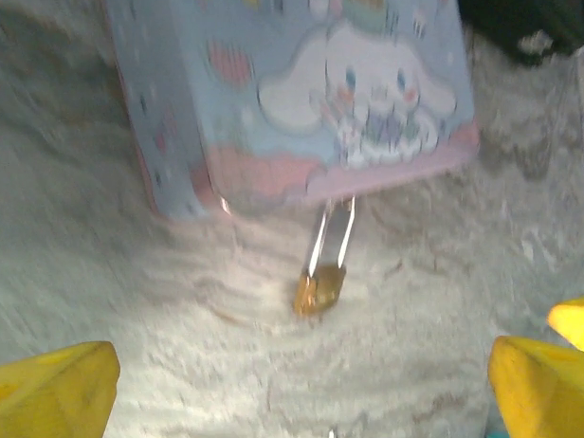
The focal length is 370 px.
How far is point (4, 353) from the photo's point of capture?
0.135 metres

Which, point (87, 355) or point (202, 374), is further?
point (202, 374)

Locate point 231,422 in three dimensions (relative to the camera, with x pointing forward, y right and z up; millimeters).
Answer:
(189, -31, -104)

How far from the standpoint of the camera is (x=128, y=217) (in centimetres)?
16.6

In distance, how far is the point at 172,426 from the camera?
0.561 ft

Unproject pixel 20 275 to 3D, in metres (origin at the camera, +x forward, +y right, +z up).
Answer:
(0.140, -0.104, -0.022)

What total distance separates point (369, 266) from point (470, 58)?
245mm

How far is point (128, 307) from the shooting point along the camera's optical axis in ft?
0.534

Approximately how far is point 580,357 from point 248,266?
0.150m

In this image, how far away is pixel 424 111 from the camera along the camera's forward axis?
180mm

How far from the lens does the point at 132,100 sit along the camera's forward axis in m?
0.157

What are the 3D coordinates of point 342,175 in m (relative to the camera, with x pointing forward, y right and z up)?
(0.144, 0.020, 0.017)

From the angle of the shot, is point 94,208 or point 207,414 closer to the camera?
point 94,208

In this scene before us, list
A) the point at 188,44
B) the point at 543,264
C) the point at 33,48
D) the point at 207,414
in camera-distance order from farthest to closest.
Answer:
the point at 543,264 → the point at 207,414 → the point at 33,48 → the point at 188,44

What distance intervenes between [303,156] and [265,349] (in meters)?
0.121

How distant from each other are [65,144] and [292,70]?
0.099 meters

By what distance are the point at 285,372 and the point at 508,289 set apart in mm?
281

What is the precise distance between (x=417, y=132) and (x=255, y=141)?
9.2 centimetres

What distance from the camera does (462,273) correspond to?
330 mm

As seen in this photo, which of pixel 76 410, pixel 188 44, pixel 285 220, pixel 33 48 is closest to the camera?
pixel 76 410

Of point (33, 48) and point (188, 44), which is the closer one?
point (188, 44)

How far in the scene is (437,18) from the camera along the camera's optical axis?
19.0cm

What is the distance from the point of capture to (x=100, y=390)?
0.086 m
